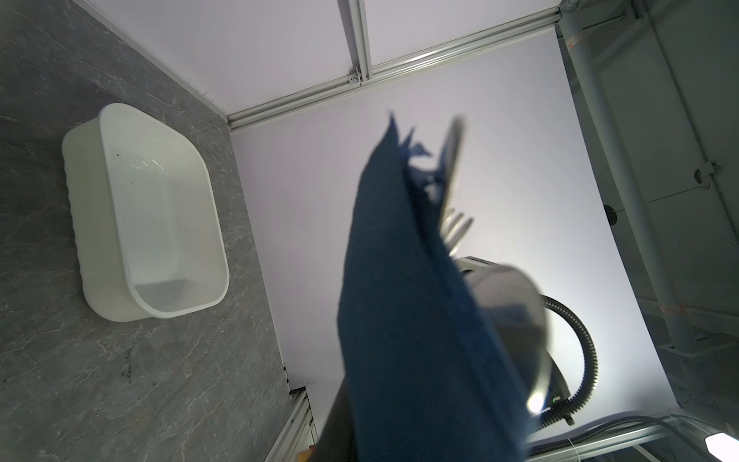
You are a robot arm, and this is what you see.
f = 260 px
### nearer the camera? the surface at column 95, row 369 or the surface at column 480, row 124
The surface at column 95, row 369

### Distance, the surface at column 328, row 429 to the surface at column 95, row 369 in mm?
~350 mm

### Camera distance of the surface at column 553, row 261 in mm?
~703 mm

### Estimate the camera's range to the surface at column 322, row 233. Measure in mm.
~726 mm

